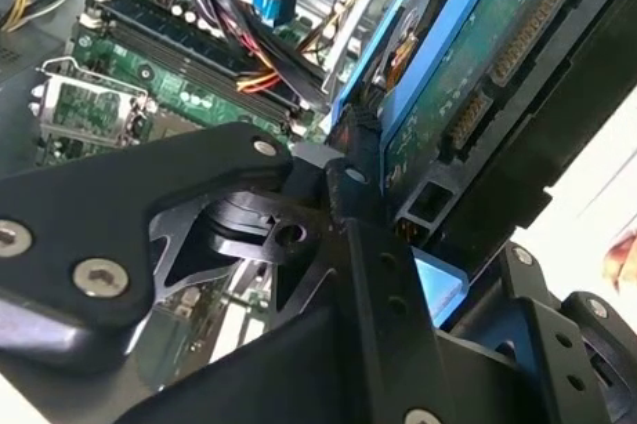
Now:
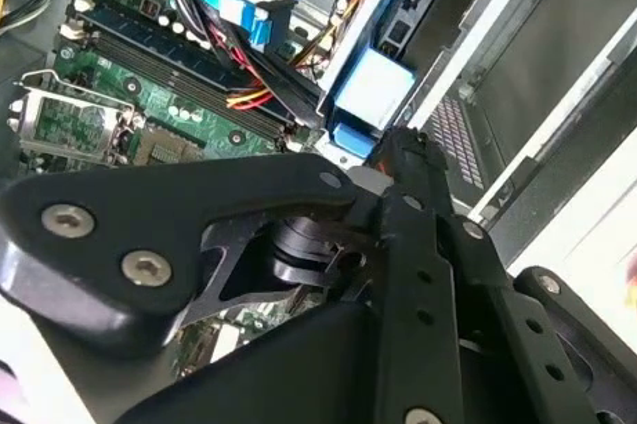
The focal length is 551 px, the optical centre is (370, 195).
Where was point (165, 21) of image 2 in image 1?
[178, 10]
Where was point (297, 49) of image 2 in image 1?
[302, 36]
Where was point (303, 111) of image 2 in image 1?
[308, 92]
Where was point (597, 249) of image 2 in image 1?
[587, 231]
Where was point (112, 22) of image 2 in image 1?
[129, 12]
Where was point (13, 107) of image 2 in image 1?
[34, 92]
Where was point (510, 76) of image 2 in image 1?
hidden
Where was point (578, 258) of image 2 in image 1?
[569, 240]
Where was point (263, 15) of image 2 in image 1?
out of view
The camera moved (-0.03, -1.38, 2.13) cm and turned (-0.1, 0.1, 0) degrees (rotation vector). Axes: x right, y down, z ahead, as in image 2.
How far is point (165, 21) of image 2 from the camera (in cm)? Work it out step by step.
In image 1: (178, 10)
Lens distortion: small
Corrected for the turn = (178, 10) rotated by (0.1, -0.1, 0) degrees = (177, 9)
Shift in x = 177 - 165 = 12 px
Pixels from centre = 177 - 370 = -193 px
Depth = (focal length × move right - pixels from centre × move ahead) / shift = (551 × (-0.03) - (-193) × 2.13) / 12 = (-16.53 - (-411.09)) / 12 = 394.56 / 12 = 32.9 cm
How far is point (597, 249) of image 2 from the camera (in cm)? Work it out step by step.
In image 1: (587, 231)
Lens distortion: small
Corrected for the turn = (587, 231) rotated by (0.1, -0.1, 0) degrees = (586, 230)
Shift in y = 230 - 249 = -19 px
Pixels from centre = 230 - 195 = 35 px
Depth = (focal length × move down - pixels from centre × move ahead) / shift = (551 × (-1.38) - 35 × 2.13) / (-19) = (-760.38 - 74.55) / (-19) = -834.93 / (-19) = 43.9 cm
